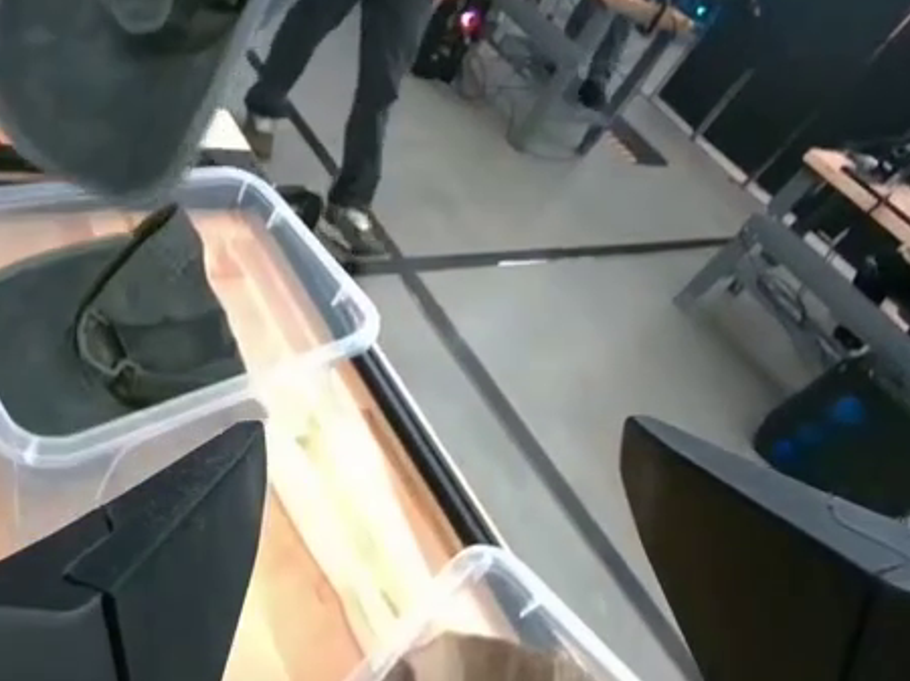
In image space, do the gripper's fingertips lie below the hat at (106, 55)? yes
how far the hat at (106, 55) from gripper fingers around 26.1 cm
